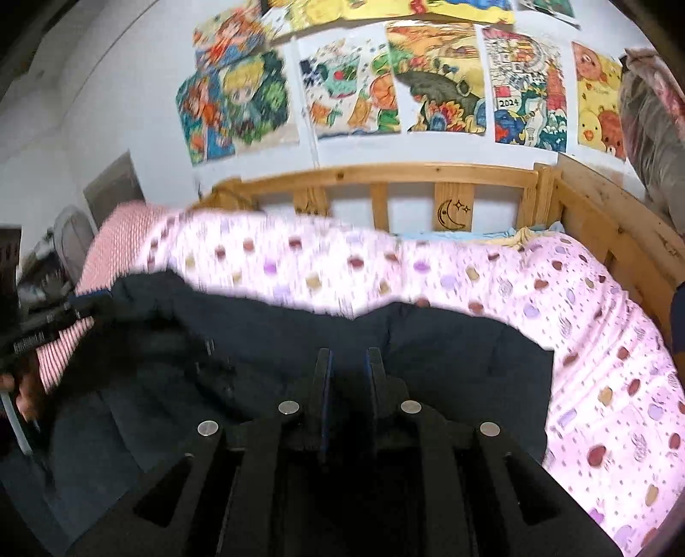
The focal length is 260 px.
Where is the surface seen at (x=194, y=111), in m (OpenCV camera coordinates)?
(-0.571, -0.675, 0.715)

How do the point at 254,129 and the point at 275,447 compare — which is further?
the point at 254,129

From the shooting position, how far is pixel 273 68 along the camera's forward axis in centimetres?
58.6

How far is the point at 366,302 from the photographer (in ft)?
0.896

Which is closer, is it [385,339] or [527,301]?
[385,339]

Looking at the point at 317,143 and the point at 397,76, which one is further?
the point at 317,143

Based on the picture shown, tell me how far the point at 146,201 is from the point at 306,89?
105.4 centimetres

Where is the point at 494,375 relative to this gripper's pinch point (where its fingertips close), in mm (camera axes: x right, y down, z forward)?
(102, 23, 25)

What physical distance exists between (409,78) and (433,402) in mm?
766

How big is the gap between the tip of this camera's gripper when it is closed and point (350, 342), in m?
0.063

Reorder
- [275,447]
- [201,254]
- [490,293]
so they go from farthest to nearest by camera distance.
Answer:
[201,254]
[490,293]
[275,447]

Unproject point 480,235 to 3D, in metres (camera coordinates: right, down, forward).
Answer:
(0.391, -0.153, 0.684)

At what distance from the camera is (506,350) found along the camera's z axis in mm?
164

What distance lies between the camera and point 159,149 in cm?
85.1

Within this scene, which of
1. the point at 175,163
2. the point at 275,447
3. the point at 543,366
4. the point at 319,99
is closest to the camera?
the point at 275,447

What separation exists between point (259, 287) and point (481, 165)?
0.658 meters

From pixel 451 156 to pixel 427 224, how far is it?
23.2 centimetres

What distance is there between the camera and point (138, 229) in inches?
13.68

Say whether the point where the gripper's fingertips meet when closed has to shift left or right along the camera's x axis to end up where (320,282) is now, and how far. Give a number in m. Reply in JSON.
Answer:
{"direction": "left", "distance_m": 0.028}

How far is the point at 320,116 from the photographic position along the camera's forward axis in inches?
26.55

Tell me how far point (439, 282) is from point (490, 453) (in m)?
0.236

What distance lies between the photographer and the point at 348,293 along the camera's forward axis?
28.4cm

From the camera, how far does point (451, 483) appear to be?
4.6cm

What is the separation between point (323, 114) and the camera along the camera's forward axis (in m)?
0.667

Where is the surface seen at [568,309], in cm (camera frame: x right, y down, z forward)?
(23.4, 2.1, 20.2)

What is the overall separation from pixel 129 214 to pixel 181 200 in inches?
30.50

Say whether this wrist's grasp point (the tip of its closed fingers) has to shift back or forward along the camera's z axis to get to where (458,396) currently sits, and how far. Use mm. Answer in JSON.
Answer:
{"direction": "forward", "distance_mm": 21}
